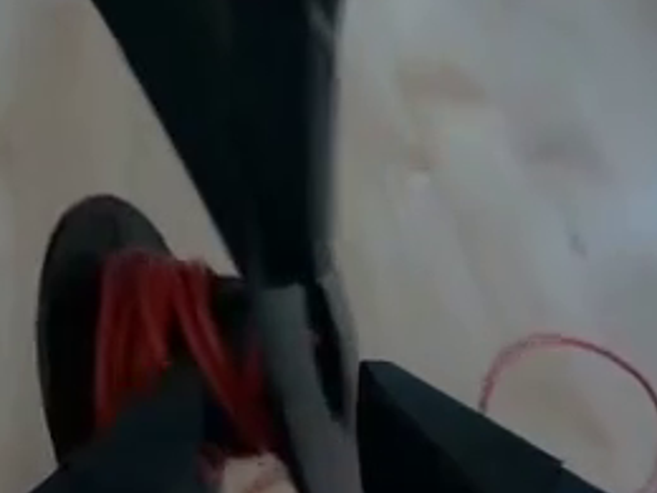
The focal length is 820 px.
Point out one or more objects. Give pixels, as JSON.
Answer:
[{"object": "cord", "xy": [160, 357]}]

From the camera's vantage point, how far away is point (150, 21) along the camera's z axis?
4.63 inches

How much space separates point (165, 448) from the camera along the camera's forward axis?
76 mm

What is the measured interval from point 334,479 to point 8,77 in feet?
0.894

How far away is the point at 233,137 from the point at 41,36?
27.3 centimetres

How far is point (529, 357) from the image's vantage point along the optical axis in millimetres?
314

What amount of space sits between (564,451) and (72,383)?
210 millimetres

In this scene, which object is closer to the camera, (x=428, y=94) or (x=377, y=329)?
(x=377, y=329)

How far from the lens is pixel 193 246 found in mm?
305

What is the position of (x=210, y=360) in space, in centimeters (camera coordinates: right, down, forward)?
(-1.8, 1.7, 12.5)

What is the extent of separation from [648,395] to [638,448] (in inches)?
0.92

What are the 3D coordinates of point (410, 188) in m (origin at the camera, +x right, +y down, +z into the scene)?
(0.032, -0.024, 0.352)

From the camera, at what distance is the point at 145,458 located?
2.89 inches

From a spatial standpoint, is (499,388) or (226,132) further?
(499,388)

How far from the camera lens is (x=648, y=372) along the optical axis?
1.063ft

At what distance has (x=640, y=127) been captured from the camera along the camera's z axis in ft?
1.355

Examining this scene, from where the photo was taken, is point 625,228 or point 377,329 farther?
point 625,228

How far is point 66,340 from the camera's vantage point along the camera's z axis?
0.130 meters
